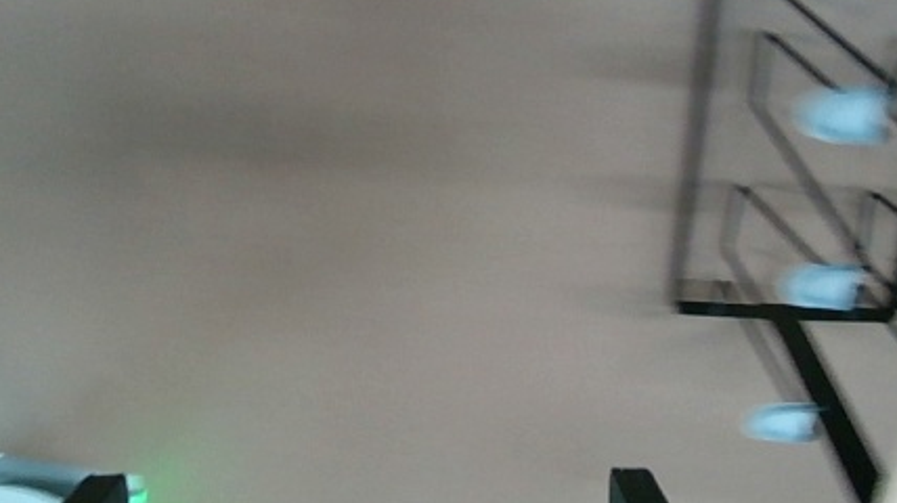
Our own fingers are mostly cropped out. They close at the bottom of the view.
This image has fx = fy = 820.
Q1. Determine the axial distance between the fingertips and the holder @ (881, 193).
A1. 29.6 cm

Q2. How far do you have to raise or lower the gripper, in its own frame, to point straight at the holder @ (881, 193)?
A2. up: 2.8 cm

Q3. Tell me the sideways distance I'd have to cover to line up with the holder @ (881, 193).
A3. right: 26.7 cm

